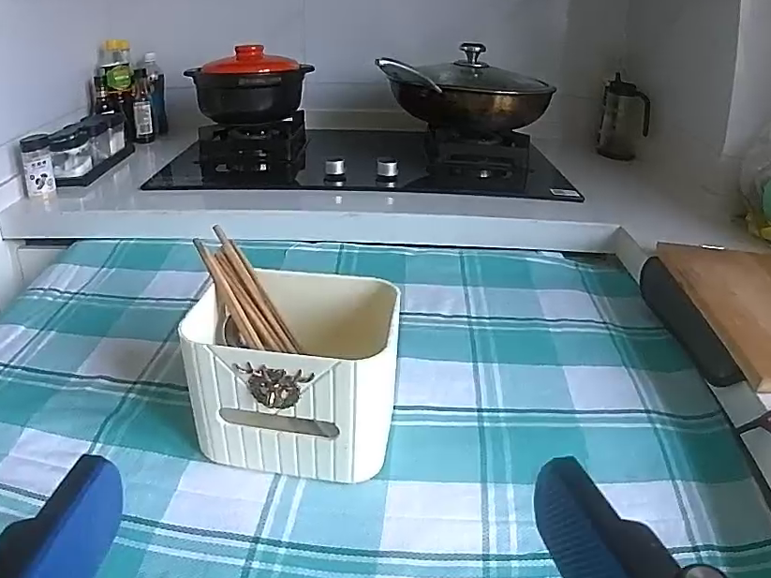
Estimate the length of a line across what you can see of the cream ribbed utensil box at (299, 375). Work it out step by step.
Real size ≈ 16.3 cm
Endpoints: (185, 367), (395, 382)
Size in the image = √((395 - 185)² + (382 - 367)²) = 211 px
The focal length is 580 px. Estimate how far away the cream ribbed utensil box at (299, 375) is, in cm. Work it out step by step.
Depth = focal length × real size / size in the image = 580 × 16.3 / 211 = 44.8 cm
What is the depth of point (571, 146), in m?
1.250
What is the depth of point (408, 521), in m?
0.425
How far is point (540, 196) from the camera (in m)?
0.918
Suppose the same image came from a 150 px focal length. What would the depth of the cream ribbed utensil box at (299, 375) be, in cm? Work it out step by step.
Depth = focal length × real size / size in the image = 150 × 16.3 / 211 = 11.6 cm
